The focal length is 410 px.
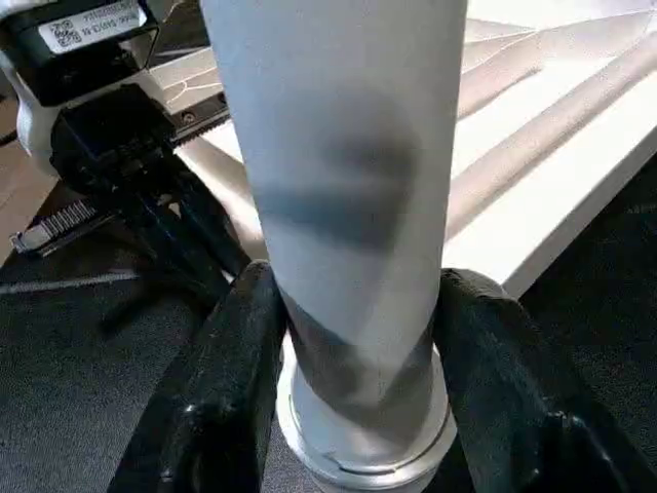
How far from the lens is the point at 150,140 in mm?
188

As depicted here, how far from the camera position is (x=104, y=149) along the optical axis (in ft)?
0.59

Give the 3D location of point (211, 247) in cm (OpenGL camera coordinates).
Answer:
(-5.9, 0.2, -20.6)

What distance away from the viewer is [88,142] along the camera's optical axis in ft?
0.58

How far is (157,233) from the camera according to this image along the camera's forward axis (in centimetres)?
19.9

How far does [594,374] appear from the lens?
0.18m

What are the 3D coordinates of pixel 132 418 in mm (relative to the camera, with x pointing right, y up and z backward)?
(-92, -80, -190)

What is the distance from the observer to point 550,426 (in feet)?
0.20

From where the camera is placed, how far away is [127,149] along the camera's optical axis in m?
0.18

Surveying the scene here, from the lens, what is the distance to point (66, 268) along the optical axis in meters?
0.27
